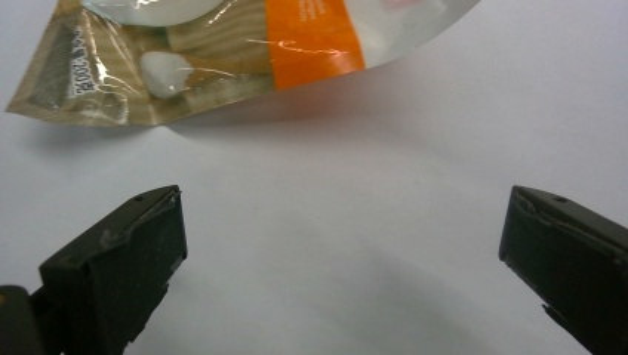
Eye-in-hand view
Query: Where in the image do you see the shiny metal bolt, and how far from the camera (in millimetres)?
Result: not found
Query: How far is it from the surface at (360, 179) over to the surface at (402, 275) in millimetres? Number only.
Result: 47
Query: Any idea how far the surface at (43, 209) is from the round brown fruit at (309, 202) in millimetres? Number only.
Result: no round brown fruit in this image
Query: Relative to the camera, is the bag at (222, 51) nearer than the surface at (301, 116)? Write 1 for yes and 0 for no.
Result: 1
Query: Would you say the surface at (479, 98) is behind the surface at (448, 337), depth-wise, from the camera's view? Write 1 for yes and 0 for no.
Result: 1
